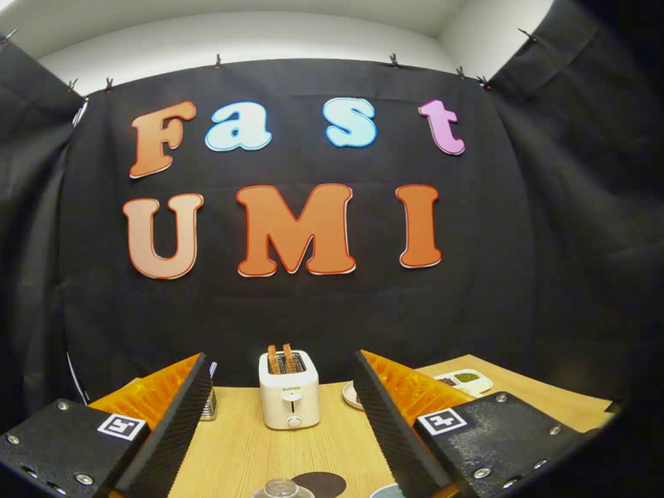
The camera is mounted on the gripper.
Depth reading at the white toaster at (288, 388)?
From the look of it, the white toaster at (288, 388) is 464 mm from the camera.
Depth comparison between pixel (399, 293) and pixel (496, 184): which is farther?
Seen from the camera, of pixel (399, 293) and pixel (496, 184) the further one is pixel (496, 184).
How far does pixel (503, 230) lie from the point of view of this shot?
Pixel (503, 230) is at a depth of 968 mm.
I want to know how far pixel (224, 411) is from pixel (496, 184).
In the real scene, pixel (224, 411) and pixel (496, 184) are separated by 1258 mm, point to point.
depth of pixel (360, 441)
Seen from the camera, pixel (360, 441) lies at a depth of 432 mm.
Based on this photo, what's the distance between the white toaster at (288, 388) and pixel (360, 441)?
The Euclidean distance from the white toaster at (288, 388) to pixel (360, 441) measures 201 mm.
Estimate how far pixel (134, 354) lies from pixel (399, 293) in the physical scene.
Going straight from pixel (399, 293) to pixel (134, 354) covers 860 mm.
